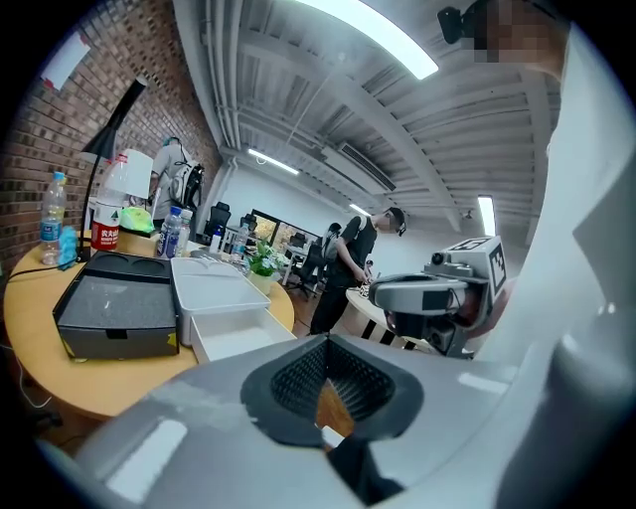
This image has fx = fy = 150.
Along the viewing direction, how far away is the surface at x=410, y=188 in m?
Answer: approx. 2.69 metres
how far is it the surface at x=279, y=164 to the box at x=214, y=284
[m]
Answer: approx. 3.44 metres
The box at x=214, y=284 — depth in m?
Answer: approx. 0.31 metres
How far off is the open drawer at x=234, y=334 from whoever took this picture in m?
Answer: approx. 0.28 metres
am i right that the surface at x=281, y=159 is further from camera than the surface at x=425, y=201
Return a boolean.
Answer: true
